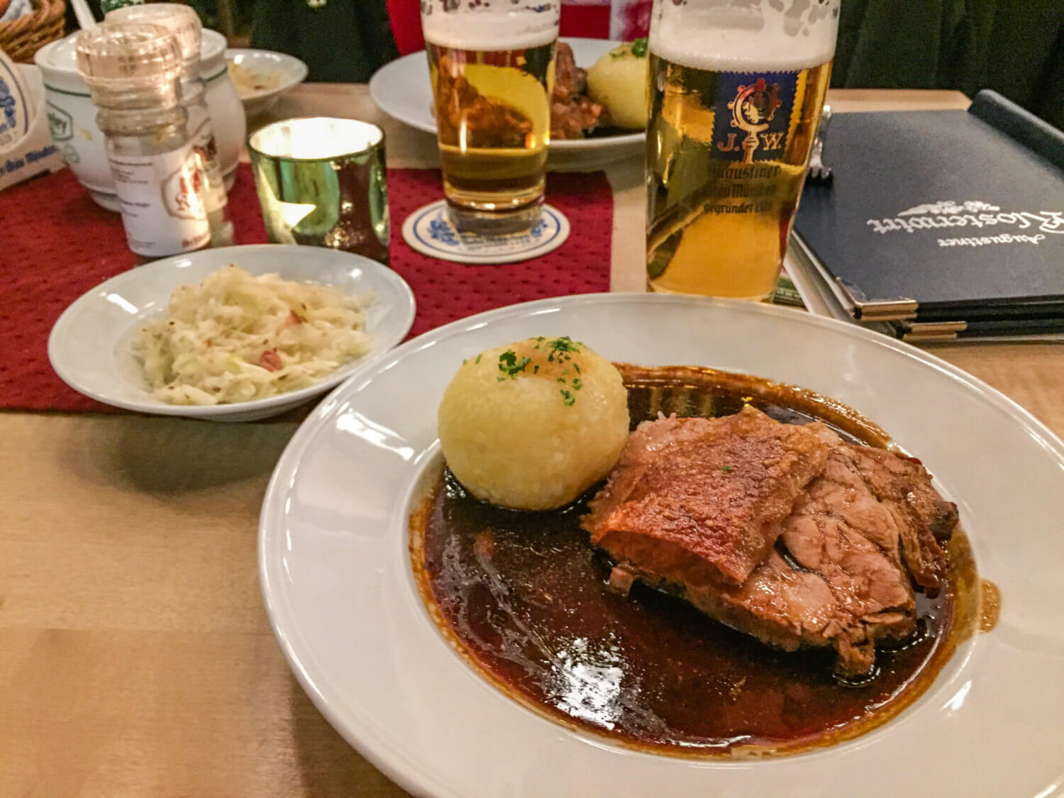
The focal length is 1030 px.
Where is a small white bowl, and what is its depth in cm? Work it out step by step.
Position in the image: (150, 291)
Opposite edges: (48, 349), (408, 291)
Size in pixels = sqrt((408 - 48)^2 + (349 - 291)^2) = 365 px
Real size: about 17.0 cm
Distance from the camera = focal length * real size / size in pixels = 1030 * 17.0 / 365 = 48.0 cm
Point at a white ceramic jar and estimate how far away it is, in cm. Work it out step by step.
Position in the image: (89, 136)
Opposite edges: (49, 117), (242, 111)
Size in pixels = sqrt((242 - 49)^2 + (117 - 111)^2) = 193 px
Real size: about 11.0 cm
Distance from the camera = focal length * real size / size in pixels = 1030 * 11.0 / 193 = 58.7 cm
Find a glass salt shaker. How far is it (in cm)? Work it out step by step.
Position in the image: (147, 135)
Opposite edges: (117, 25), (176, 252)
Size in pixels = sqrt((176 - 117)^2 + (252 - 25)^2) = 235 px
Real size: about 11.7 cm
Distance from the camera = focal length * real size / size in pixels = 1030 * 11.7 / 235 = 51.3 cm
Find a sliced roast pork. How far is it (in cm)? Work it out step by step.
Position in the image: (774, 531)
Opposite edges: (606, 486), (944, 572)
Size in pixels = sqrt((944 - 606)^2 + (572 - 486)^2) = 349 px
Real size: about 12.6 cm
Distance from the camera = focal length * real size / size in pixels = 1030 * 12.6 / 349 = 37.2 cm
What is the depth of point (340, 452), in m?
0.389
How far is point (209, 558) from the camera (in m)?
0.392
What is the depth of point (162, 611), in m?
0.370
